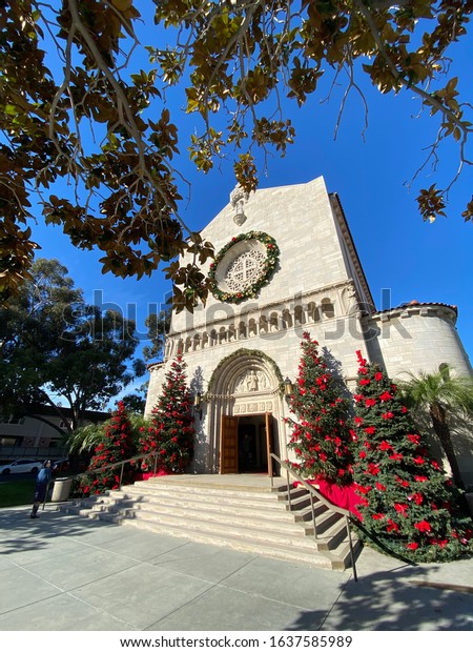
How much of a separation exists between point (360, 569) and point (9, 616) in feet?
15.2

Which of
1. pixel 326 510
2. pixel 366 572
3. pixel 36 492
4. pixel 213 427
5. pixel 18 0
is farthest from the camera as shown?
pixel 213 427

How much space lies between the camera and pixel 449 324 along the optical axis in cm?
902

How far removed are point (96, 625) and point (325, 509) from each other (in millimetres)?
5370

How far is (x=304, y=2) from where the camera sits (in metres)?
2.16

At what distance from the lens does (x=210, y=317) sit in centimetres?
1324

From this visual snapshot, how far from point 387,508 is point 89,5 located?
7980mm

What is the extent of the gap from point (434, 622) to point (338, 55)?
5521mm

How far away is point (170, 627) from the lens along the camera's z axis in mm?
2672

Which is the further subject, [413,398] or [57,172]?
[413,398]

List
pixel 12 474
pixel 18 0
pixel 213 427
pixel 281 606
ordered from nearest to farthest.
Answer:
pixel 18 0, pixel 281 606, pixel 213 427, pixel 12 474

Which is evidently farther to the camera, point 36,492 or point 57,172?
point 36,492

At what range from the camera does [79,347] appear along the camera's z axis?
72.4 ft

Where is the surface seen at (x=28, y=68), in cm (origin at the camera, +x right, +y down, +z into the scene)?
(-212, -263, 280)

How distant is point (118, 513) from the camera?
7.21 meters

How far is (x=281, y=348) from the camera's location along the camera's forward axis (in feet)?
35.1

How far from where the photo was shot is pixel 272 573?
396cm

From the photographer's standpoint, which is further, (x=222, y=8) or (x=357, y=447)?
(x=357, y=447)

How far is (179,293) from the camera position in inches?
121

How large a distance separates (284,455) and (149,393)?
7662 millimetres

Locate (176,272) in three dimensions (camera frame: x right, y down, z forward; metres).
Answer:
(-0.70, -0.61, 3.16)

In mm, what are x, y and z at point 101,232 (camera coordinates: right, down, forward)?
(-1462, -1007, 2965)

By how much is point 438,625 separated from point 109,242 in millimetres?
5071
